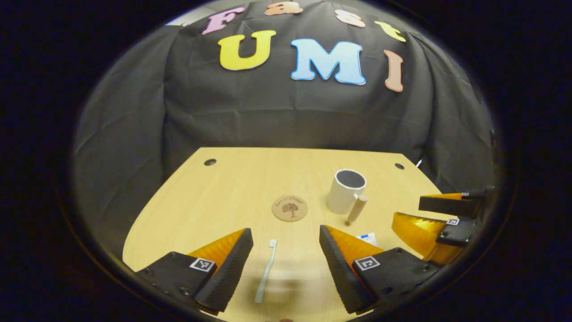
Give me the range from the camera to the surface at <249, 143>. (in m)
0.830
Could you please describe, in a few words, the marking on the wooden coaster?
A dark tree design
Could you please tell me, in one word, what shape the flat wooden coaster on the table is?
Round
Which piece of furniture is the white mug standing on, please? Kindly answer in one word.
Table
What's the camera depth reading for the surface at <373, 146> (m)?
0.780
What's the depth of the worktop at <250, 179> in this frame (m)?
0.525
